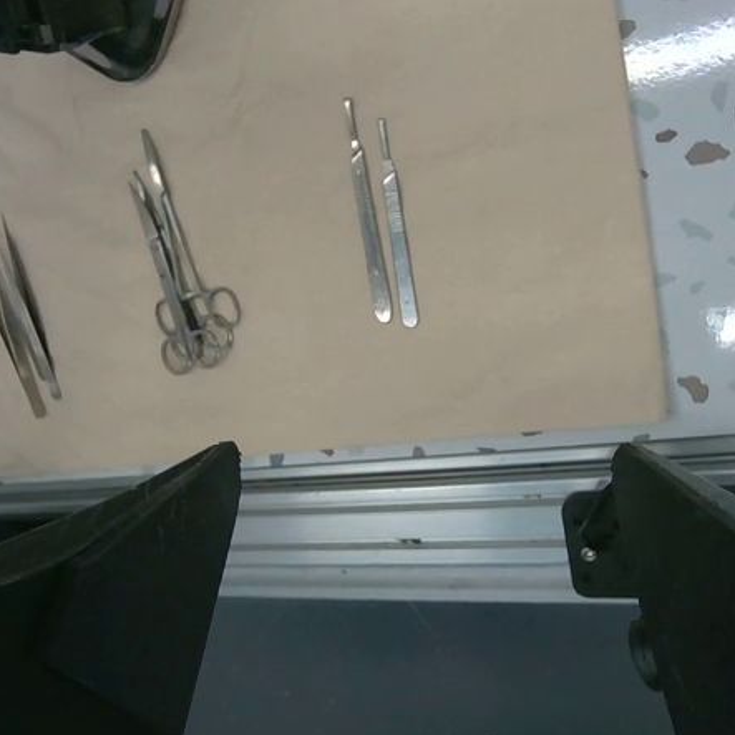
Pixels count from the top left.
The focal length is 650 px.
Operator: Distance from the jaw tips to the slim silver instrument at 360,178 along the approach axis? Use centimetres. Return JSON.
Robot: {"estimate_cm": 27}
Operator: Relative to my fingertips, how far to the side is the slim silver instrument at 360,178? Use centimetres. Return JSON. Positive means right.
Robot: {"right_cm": -4}
